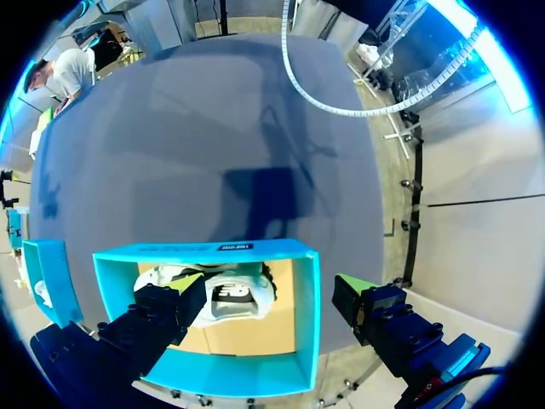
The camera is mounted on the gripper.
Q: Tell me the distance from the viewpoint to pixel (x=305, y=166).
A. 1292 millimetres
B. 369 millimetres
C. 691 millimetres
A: B. 369 millimetres
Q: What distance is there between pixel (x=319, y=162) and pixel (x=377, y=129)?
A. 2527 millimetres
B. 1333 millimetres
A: B. 1333 millimetres
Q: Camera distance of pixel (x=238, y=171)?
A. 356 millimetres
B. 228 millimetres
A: A. 356 millimetres
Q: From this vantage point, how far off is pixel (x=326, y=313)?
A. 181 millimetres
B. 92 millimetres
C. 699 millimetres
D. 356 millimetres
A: D. 356 millimetres
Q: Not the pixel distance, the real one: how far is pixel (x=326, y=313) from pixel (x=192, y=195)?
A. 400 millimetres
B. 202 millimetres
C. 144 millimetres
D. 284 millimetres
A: A. 400 millimetres
